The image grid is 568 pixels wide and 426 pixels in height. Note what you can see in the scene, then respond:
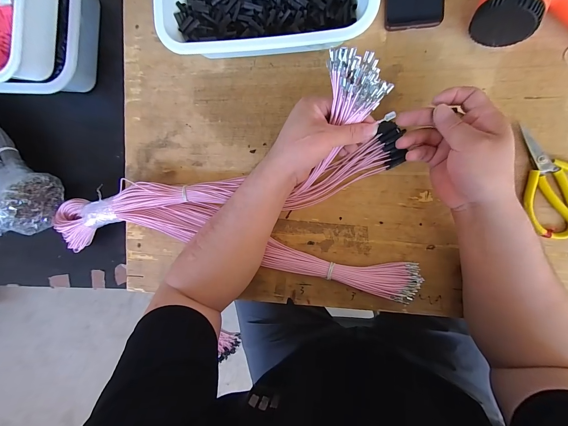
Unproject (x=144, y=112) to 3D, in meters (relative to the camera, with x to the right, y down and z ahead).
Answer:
(-0.235, -0.170, 0.421)

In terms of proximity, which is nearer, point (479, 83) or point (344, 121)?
point (344, 121)

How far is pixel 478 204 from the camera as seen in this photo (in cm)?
28.0

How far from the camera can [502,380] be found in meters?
0.321

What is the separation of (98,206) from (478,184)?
544 mm

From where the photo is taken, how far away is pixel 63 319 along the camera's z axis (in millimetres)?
1191

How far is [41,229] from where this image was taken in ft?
1.563

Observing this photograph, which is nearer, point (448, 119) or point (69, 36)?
point (448, 119)

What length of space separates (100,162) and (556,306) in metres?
0.770

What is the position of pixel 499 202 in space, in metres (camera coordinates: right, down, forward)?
(0.228, -0.011, 0.264)

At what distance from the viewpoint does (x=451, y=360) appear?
1.437 ft

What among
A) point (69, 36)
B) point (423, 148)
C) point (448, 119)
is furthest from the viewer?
point (69, 36)

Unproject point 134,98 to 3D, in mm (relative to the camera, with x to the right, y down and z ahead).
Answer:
(-251, -192, 420)

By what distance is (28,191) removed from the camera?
0.429 meters

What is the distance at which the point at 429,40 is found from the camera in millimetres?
355

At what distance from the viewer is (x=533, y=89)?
34.1cm

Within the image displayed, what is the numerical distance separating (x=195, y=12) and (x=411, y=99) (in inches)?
13.37

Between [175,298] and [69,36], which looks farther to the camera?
[69,36]

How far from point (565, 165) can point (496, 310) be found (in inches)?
8.65

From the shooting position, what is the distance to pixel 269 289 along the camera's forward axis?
409 millimetres

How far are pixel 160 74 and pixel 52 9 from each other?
0.632 ft

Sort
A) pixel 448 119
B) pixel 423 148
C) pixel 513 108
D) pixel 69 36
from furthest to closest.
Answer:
pixel 69 36 → pixel 513 108 → pixel 423 148 → pixel 448 119

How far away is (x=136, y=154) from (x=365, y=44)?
16.10 inches
